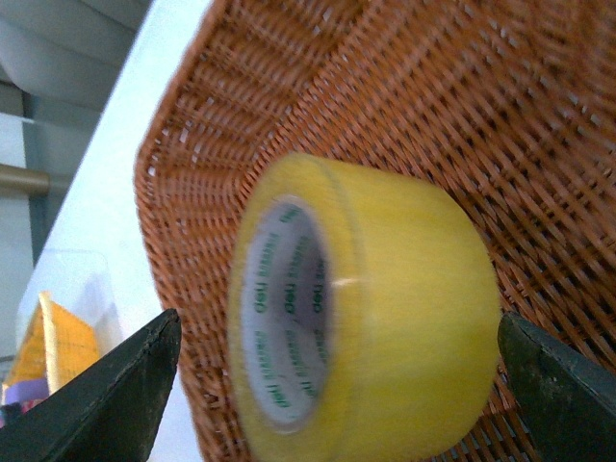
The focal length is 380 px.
(1) how much distance between gripper fingers and the tape near (366, 309)
In m, please. Answer in a sentence.
Solution: The fingertips are 0.011 meters from the tape near (366, 309).
